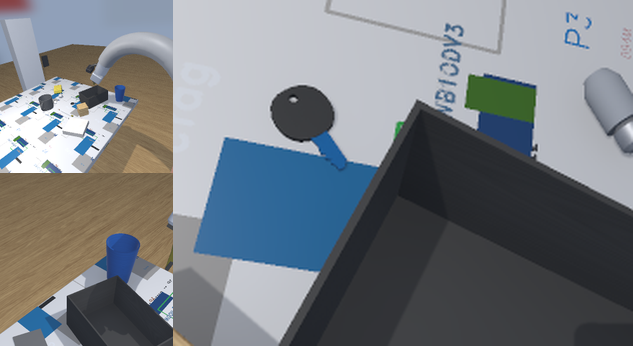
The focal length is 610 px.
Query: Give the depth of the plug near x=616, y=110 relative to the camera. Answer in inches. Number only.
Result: 11.6
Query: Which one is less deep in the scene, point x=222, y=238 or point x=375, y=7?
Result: point x=222, y=238
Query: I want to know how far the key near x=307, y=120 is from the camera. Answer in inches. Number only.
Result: 11.4
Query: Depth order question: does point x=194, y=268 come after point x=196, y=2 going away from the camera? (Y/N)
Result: N
